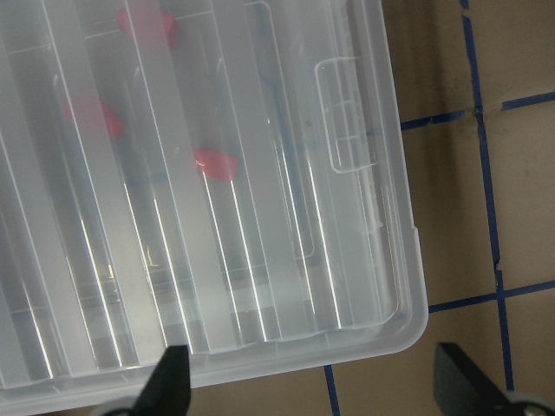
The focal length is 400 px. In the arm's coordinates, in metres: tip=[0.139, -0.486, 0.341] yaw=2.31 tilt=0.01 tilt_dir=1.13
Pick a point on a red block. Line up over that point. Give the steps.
Red block: pixel (218, 166)
Spot straight below the gripper: (289, 227)
Error right in the image ≈ -0.076 m
Error up in the image ≈ 0.076 m
Image right, in the arm's axes = (cos(yaw), sin(yaw)) = (cos(2.31), sin(2.31)) = (-0.674, 0.739)
Image up, in the arm's axes = (-sin(yaw), cos(yaw)) = (-0.739, -0.674)
Move = error right × image right + error up × image up = -0.076 × (-0.674, 0.739) + 0.076 × (-0.739, -0.674) = (-0.005, -0.107) m
Target = tip + move = (0.139, -0.486) + (-0.005, -0.107) = (0.134, -0.593) m
Distance to move = √((-0.005)² + (-0.107)²) = 0.107 m
Lined up before moving (within 0.02 m)? 0.107 ≥ 0.02, so no
